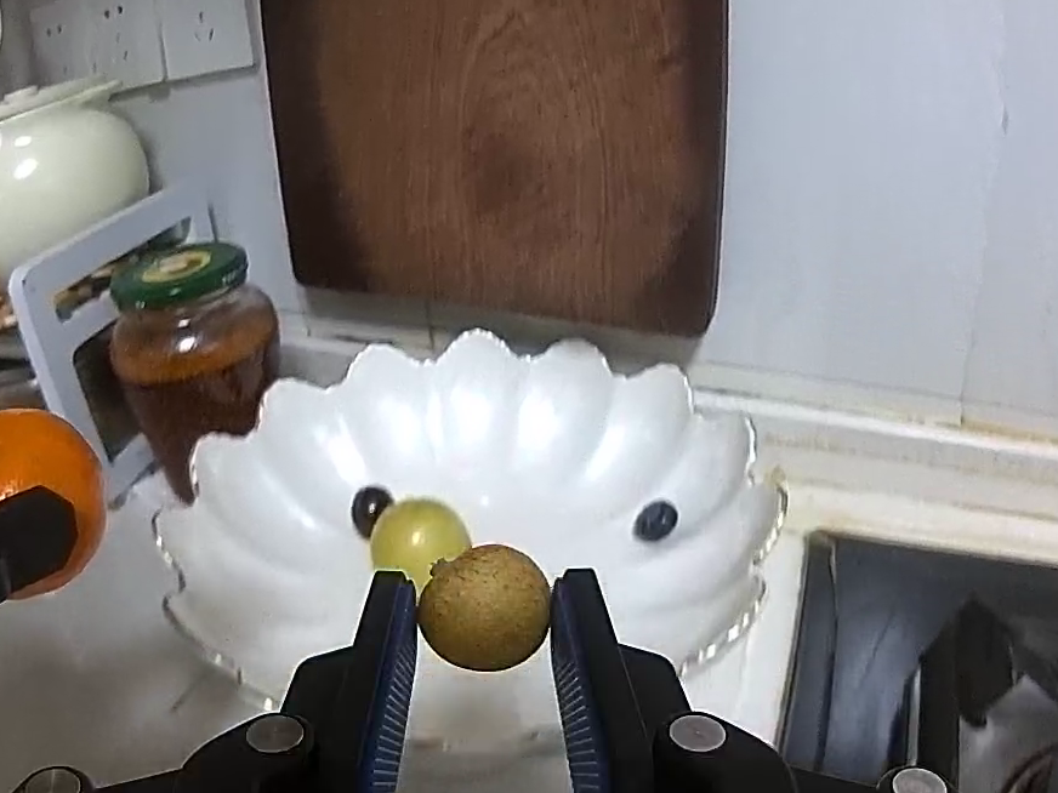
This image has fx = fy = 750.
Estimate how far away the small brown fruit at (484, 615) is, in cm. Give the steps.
Physical span ~ 2.2 cm
Edges: (484, 545), (484, 671)
Span in pixels = 671 - 545 = 126 px
Depth = focal length * physical span / span in pixels = 750 * 2.2 / 126 = 13.1 cm
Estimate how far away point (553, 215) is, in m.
0.385
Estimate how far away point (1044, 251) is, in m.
0.307
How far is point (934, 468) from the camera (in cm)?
37.7
